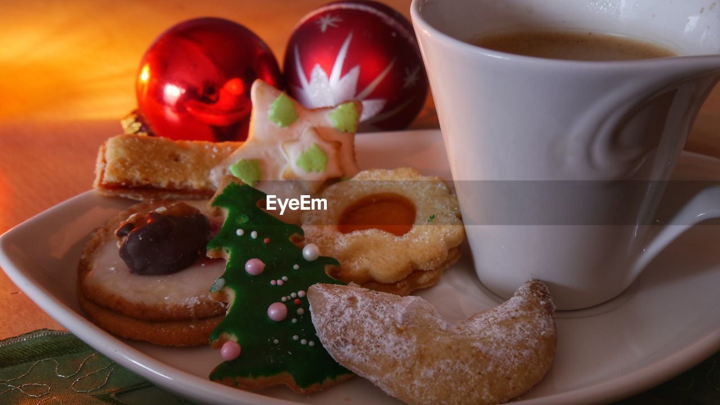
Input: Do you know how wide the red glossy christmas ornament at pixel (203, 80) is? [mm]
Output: 56
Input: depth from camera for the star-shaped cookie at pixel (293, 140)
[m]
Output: 0.338
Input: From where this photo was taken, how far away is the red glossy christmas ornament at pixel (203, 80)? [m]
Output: 0.382
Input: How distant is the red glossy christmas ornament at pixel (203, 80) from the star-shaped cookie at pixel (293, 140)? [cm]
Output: 6.5
